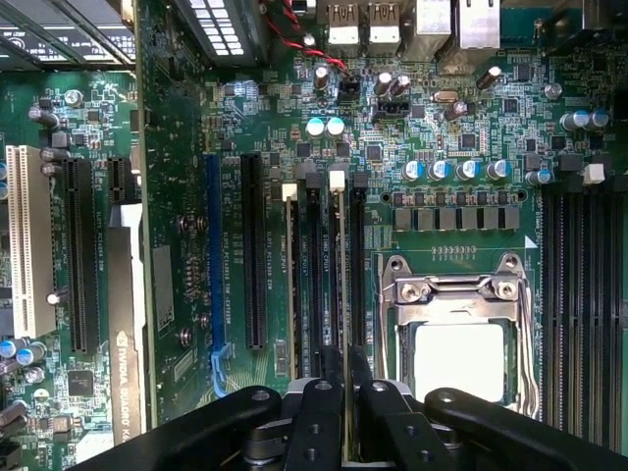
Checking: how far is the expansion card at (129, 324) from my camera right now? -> It's roughly 116mm from the lens.
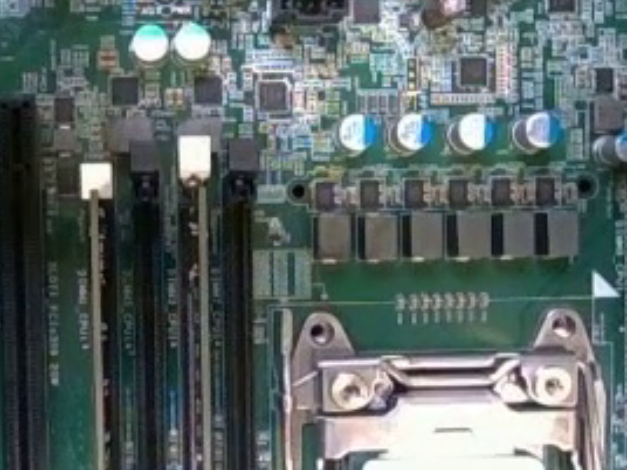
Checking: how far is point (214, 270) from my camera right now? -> It's roughly 206mm from the lens.
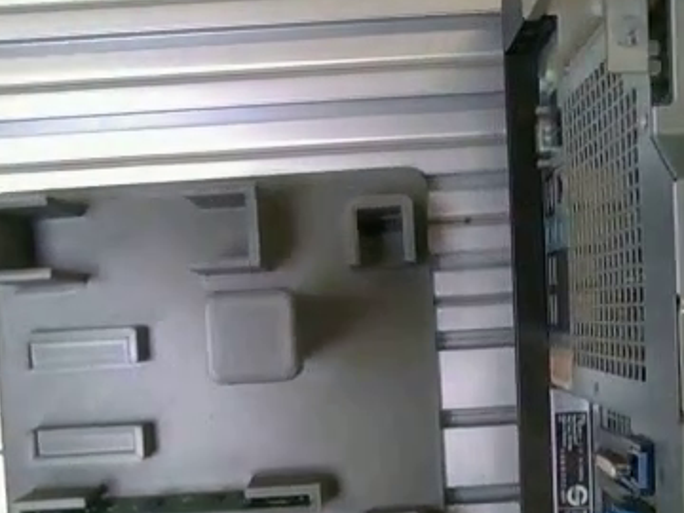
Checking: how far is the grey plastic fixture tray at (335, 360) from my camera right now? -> It's roughly 366mm from the lens.
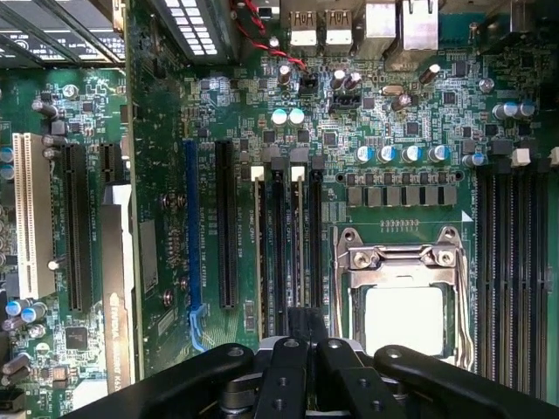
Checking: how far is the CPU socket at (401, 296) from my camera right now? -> It's roughly 187mm from the lens.
